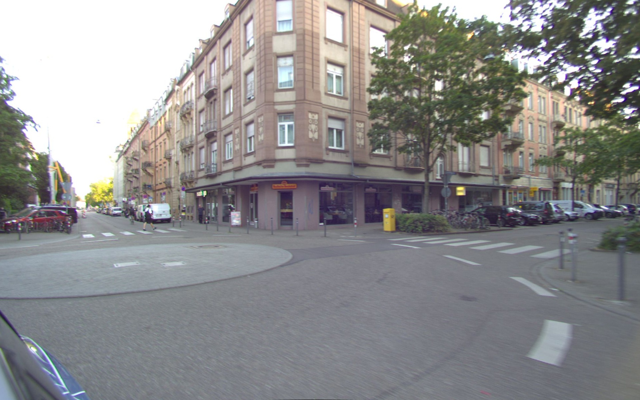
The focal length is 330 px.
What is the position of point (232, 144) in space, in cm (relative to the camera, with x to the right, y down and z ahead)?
(-621, -400, 2515)

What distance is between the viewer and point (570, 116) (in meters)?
45.8

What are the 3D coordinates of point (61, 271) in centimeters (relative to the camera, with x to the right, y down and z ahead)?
(-543, 151, 713)

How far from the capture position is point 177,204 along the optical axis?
40.5 meters

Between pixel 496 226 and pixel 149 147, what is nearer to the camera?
pixel 496 226

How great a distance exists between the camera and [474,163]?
30924mm

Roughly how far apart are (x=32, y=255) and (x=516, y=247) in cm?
1641

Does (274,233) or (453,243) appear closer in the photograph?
(453,243)

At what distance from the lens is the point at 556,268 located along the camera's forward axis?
8.06 m

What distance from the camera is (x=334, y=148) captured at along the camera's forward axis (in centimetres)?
2200

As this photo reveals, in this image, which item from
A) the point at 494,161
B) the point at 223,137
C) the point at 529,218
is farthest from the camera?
the point at 494,161

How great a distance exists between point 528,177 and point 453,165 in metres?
14.5

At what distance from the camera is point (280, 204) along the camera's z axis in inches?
818

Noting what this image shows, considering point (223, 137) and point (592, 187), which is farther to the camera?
point (592, 187)

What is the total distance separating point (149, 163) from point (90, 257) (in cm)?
5052

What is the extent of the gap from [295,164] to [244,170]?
483 centimetres

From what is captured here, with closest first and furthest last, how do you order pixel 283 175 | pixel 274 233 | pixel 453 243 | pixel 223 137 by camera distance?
pixel 453 243, pixel 274 233, pixel 283 175, pixel 223 137

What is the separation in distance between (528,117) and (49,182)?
3407 inches

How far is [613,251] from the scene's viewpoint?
35.1ft

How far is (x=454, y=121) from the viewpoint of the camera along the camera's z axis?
15.7 m

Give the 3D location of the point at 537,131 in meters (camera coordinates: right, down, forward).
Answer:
(26.36, -7.79, 39.39)

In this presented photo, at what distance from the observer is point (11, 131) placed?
856 inches

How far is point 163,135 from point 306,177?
113 feet
